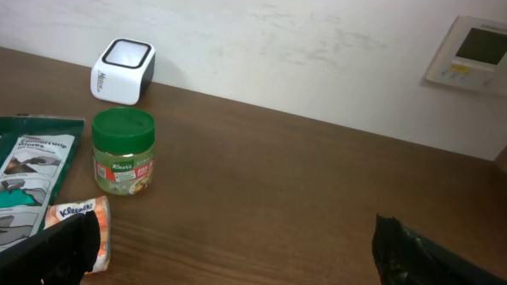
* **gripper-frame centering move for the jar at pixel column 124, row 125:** left 11.6 cm, down 5.1 cm
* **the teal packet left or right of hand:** left
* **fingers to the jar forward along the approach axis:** 20.4 cm
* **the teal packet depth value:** 33.5 cm
